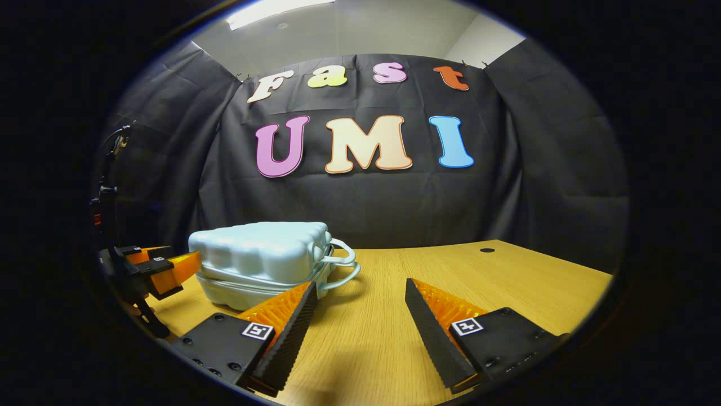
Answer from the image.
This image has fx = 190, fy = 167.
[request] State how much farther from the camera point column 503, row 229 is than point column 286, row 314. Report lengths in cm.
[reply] 64.0 cm
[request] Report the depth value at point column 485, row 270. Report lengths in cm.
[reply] 37.1 cm
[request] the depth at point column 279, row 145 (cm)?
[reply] 82.9 cm
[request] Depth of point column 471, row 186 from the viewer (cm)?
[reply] 76.1 cm
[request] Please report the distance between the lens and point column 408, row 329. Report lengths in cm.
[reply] 19.7 cm
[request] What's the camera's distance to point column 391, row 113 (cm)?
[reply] 83.7 cm
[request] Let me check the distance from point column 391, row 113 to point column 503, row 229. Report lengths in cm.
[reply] 92.3 cm
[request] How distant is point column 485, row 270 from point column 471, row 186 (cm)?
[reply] 53.8 cm
